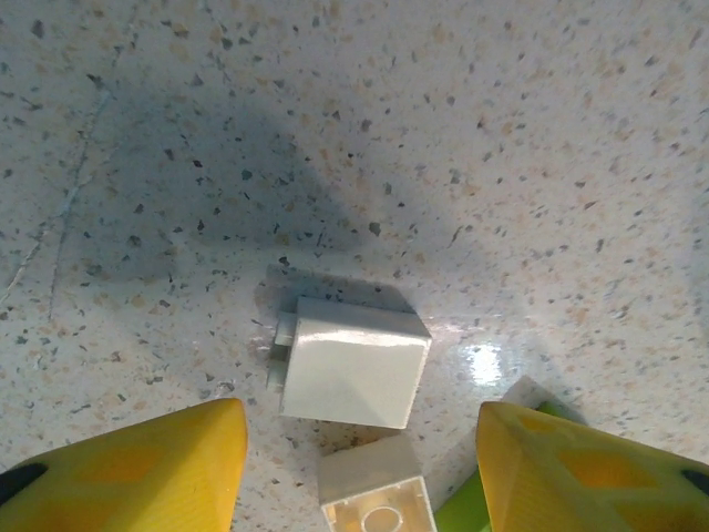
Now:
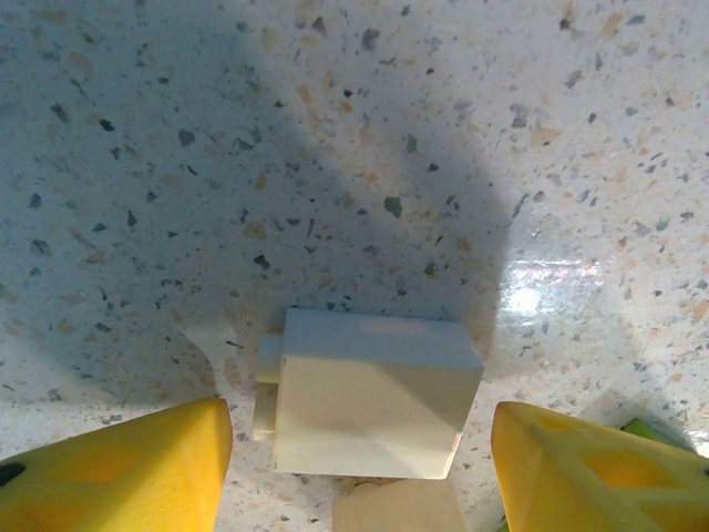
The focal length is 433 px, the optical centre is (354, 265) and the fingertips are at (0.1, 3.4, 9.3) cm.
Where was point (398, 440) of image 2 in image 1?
[372, 395]
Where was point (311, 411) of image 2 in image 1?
[312, 372]
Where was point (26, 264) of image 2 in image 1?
[121, 252]
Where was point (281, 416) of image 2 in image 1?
[291, 373]
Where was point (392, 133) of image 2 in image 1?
[376, 181]
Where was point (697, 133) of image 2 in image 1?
[564, 194]
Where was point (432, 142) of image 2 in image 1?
[401, 188]
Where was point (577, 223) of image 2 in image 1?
[494, 248]
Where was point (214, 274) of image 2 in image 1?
[250, 268]
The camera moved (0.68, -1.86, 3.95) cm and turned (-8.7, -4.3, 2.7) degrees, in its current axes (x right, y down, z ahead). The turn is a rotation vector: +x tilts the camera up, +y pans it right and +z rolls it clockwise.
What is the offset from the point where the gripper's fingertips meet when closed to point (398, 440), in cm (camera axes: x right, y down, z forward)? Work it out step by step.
Same point in image 1: (372, 395)
Lens distortion: small
Without the rotation = (372, 395) rotated by (8.7, 4.3, -2.7) degrees = (408, 325)
Disparity in y = 325 − 440 = -115 px
Pixels from centre = 325 − 265 = 60 px
Depth = (focal length × move down − pixels from centre × move ahead) / disparity = (433 × (-1.86) − 60 × 3.95) / (-115) = (-805.38 − 237) / (-115) = -1042.38 / (-115) = 9.1 cm
Right of the camera = (x − centre x) × depth / focal length = (398 − 354) × 9.1 / 433 = 0.9 cm
Down from the camera = (y − centre y) × depth / focal length = (440 − 265) × 9.1 / 433 = 3.7 cm
Offset = (right, down, depth) − fingertips = (0.9, 3.7, 9.1) − (0.1, 3.4, 9.3) = (0.8, 0.3, -0.2) cm
If I closed now, would that point be between the fingertips? yes
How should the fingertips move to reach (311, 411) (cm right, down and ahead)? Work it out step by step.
Same point in image 1: (312, 372)
Lens distortion: small
Without the rotation = (312, 372) rotated by (8.7, 4.3, -2.7) degrees = (349, 305)
Disparity in y = 305 − 411 = -106 px
Pixels from centre = 305 − 265 = 40 px
Depth = (focal length × move down − pixels from centre × move ahead) / disparity = (433 × (-1.86) − 40 × 3.95) / (-106) = (-805.38 − 158) / (-106) = -963.38 / (-106) = 9.1 cm
Right of the camera = (x − centre x) × depth / focal length = (311 − 354) × 9.1 / 433 = -0.9 cm
Down from the camera = (y − centre y) × depth / focal length = (411 − 265) × 9.1 / 433 = 3.1 cm
Offset = (right, down, depth) − fingertips = (-0.9, 3.1, 9.1) − (0.1, 3.4, 9.3) = (-1.0, -0.3, -0.2) cm
If I closed now, would that point be between the fingertips? yes
